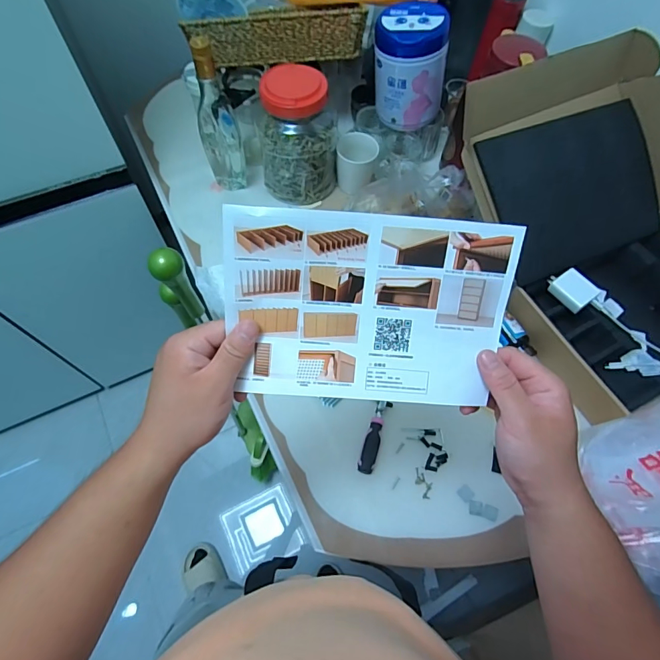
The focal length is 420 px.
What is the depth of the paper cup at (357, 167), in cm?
85.2
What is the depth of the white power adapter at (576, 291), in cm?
70.1
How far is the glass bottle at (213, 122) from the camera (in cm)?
76.1
